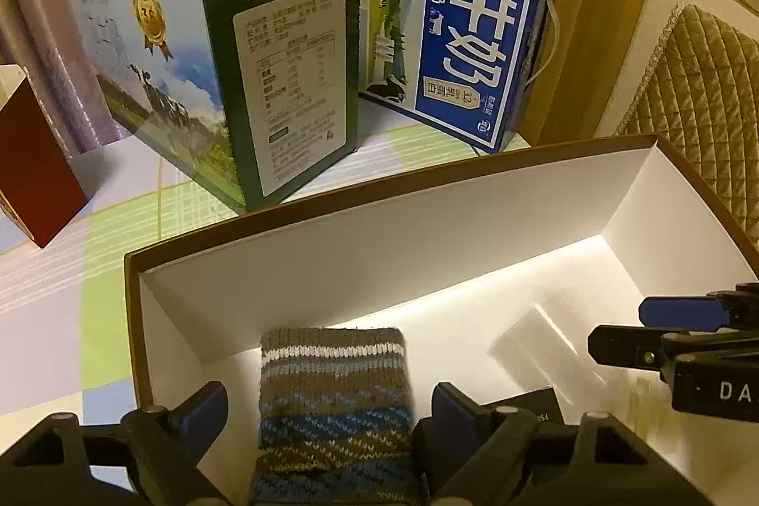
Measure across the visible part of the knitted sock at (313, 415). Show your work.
True size ≈ 8.4 cm
Edges: (260, 414), (414, 417)
Apparent size = √((414 − 260)² + (417 − 414)²) = 154 px
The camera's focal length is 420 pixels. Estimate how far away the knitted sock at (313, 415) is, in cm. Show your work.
Distance = focal length × true size ÷ apparent size = 420 × 8.4 ÷ 154 = 22.9 cm
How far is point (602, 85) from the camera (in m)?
0.615
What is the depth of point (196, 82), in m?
0.233
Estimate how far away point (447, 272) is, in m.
0.264
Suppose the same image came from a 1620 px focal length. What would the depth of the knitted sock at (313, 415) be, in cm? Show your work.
Distance = focal length × true size ÷ apparent size = 1620 × 8.4 ÷ 154 = 88.4 cm
